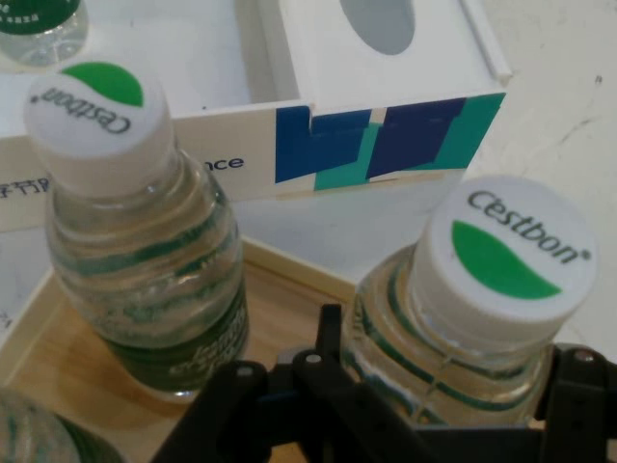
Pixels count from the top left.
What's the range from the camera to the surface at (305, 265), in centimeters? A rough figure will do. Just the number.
31
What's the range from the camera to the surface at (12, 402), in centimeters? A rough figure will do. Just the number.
17
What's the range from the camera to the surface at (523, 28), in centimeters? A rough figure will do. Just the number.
42
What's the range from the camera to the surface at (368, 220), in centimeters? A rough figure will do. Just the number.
34
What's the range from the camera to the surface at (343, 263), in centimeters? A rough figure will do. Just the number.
33
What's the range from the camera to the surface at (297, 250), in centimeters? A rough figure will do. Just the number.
33
